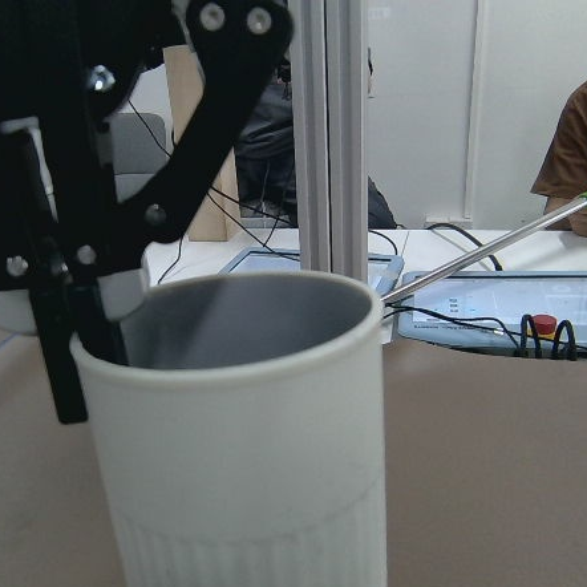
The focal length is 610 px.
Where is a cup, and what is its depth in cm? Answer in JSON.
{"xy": [237, 428], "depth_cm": 16.0}
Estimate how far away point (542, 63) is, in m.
2.110
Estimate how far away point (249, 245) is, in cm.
129.1
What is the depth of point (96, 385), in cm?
17.7
